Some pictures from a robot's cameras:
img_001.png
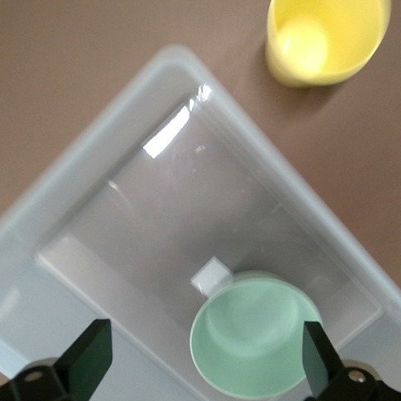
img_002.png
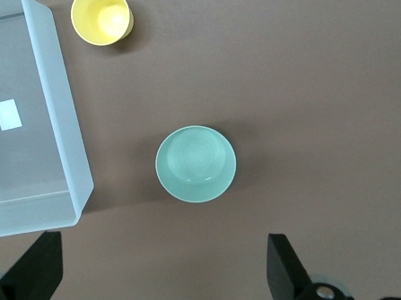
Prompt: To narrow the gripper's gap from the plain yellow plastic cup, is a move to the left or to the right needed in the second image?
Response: left

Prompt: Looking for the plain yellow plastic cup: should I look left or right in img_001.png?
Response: right

